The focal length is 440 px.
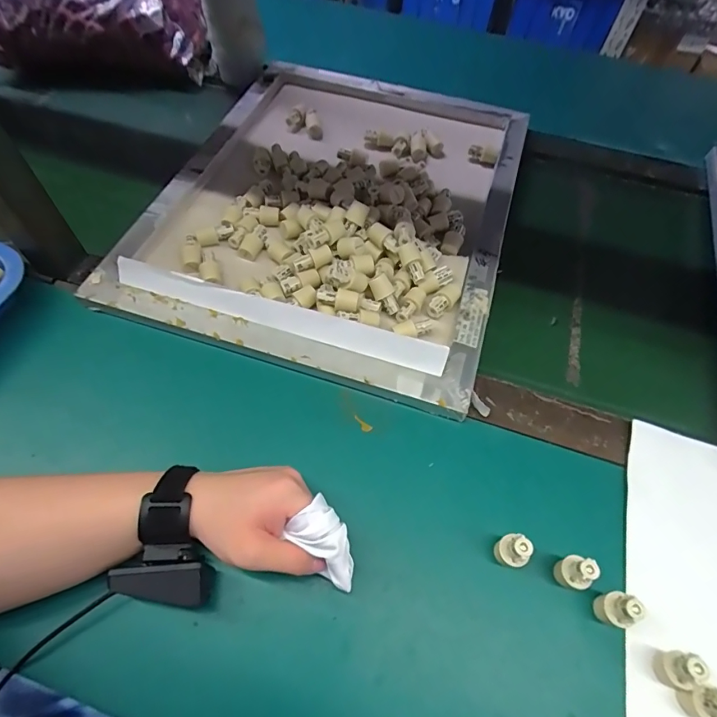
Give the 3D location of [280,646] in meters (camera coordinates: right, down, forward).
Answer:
(-0.059, 0.218, 0.336)

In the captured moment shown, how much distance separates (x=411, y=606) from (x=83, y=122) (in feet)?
2.628

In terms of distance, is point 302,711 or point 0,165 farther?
point 0,165

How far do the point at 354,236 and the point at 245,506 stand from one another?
312 millimetres

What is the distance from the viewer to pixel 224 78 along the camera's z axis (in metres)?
0.788

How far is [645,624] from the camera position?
35.4 centimetres

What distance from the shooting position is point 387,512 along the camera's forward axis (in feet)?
1.291

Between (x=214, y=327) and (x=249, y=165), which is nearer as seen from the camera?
(x=214, y=327)

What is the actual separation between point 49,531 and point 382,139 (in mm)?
594

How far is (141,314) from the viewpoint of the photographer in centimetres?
45.5

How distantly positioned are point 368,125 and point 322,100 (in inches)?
3.24

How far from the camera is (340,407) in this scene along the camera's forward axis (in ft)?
1.418

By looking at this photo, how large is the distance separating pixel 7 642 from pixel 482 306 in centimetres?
50.0

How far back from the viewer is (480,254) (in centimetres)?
51.7

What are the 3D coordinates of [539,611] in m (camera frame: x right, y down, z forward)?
(0.144, 0.201, 0.352)

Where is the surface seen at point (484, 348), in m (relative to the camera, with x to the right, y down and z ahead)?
(0.134, -0.011, 0.471)

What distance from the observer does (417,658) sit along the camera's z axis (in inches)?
13.19

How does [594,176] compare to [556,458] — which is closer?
[556,458]

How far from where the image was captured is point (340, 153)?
60.1 centimetres

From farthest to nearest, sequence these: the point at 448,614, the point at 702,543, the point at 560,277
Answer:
the point at 560,277 → the point at 702,543 → the point at 448,614

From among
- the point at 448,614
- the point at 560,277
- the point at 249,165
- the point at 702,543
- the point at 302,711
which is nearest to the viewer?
the point at 302,711

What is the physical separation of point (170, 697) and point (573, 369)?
46.6 cm

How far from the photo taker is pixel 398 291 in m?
0.485
